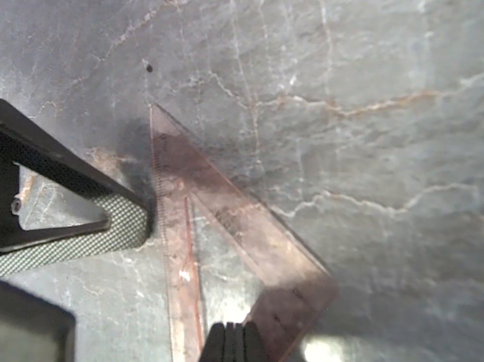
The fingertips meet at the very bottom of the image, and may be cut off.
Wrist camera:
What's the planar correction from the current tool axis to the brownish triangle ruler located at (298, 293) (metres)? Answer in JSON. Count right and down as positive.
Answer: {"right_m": 0.019, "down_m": -0.014}
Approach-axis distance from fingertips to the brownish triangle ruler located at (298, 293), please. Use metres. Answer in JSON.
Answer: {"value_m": 0.005}
